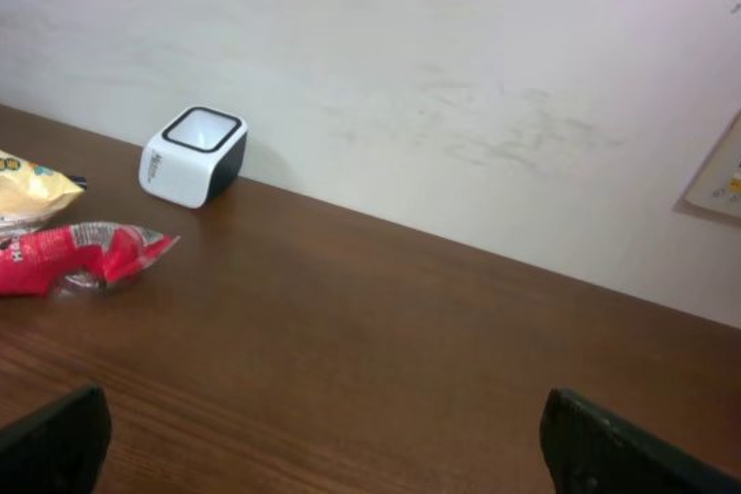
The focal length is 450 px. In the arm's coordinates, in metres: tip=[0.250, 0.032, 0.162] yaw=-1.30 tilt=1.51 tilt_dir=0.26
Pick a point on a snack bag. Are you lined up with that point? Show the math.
Snack bag: at (21, 262)
Going straight down, the gripper lands: below the picture
Offset right in the picture ≈ -0.195 m
Offset up in the picture ≈ 0.208 m
Picture right, in the arm's axes = (cos(yaw), sin(yaw)) = (cos(-1.30), sin(-1.30)) = (0.267, -0.964)
Picture up, in the arm's axes = (-sin(yaw), cos(yaw)) = (0.964, 0.267)
Move = offset right × picture right + offset up × picture up = -0.195 × (0.267, -0.964) + 0.208 × (0.964, 0.267) = (0.148, 0.244) m
New position = tip + move = (0.250, 0.032) + (0.148, 0.244) = (0.398, 0.276) m
Distance to move = √(0.148² + 0.244²) = 0.285 m
Lined up (within 0.02 m)? 0.285 ≥ 0.02, so no
